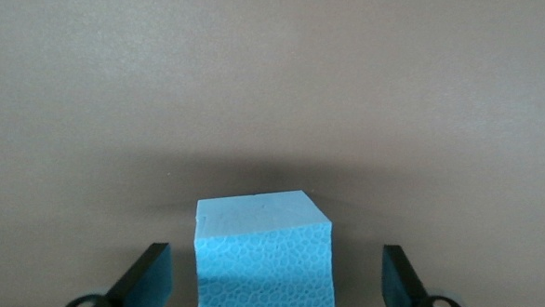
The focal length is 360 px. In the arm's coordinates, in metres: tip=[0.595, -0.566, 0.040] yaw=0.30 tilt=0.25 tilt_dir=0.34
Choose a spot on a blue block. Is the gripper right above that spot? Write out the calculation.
Blue block: at (262, 260)
Going straight down, the gripper lands at: (277, 251)
Offset right in the picture ≈ -0.010 m
Offset up in the picture ≈ 0.008 m (measured in the arm's xy plane; from this camera angle, the point appears below the landing spot)
Picture right, in the arm's axes = (cos(yaw), sin(yaw)) = (cos(0.30), sin(0.30)) = (0.955, 0.296)
Picture up, in the arm's axes = (-sin(yaw), cos(yaw)) = (-0.296, 0.955)
Move = offset right * picture right + offset up * picture up = -0.010 * (0.955, 0.296) + 0.008 * (-0.296, 0.955) = (-0.012, 0.005) m
New position = tip + move = (0.595, -0.566) + (-0.012, 0.005) = (0.583, -0.561) m
Length of the move = sqrt((-0.012)^2 + 0.005^2) = 0.013 m
Lined up (within 0.02 m)? 0.013 < 0.02, so yes
